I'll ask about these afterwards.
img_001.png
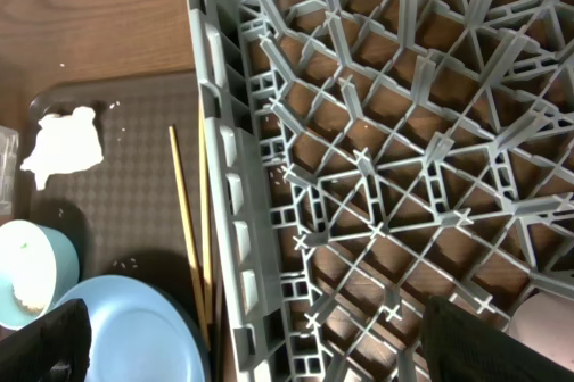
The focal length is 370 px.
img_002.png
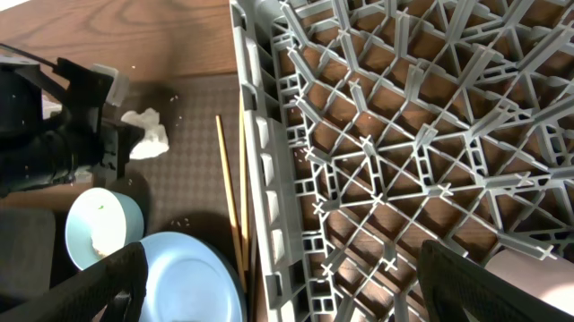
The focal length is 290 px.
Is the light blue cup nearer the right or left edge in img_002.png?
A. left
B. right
A. left
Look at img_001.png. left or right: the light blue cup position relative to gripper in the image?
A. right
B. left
B. left
